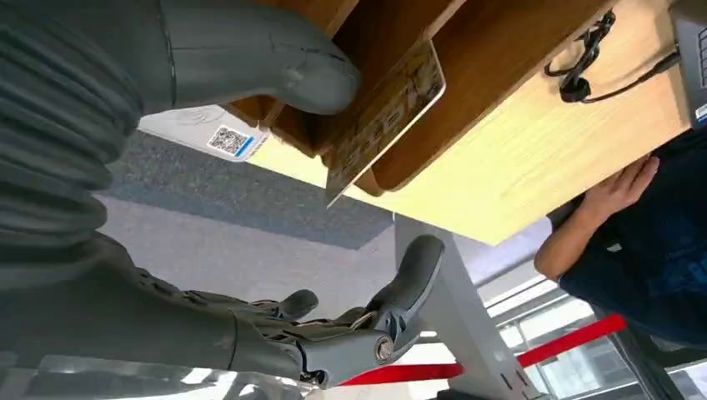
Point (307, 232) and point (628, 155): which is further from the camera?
point (307, 232)
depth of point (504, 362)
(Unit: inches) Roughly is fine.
43
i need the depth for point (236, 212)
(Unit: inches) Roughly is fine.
63
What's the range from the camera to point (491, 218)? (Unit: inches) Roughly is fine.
21
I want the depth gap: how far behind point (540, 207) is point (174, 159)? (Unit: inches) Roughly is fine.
29
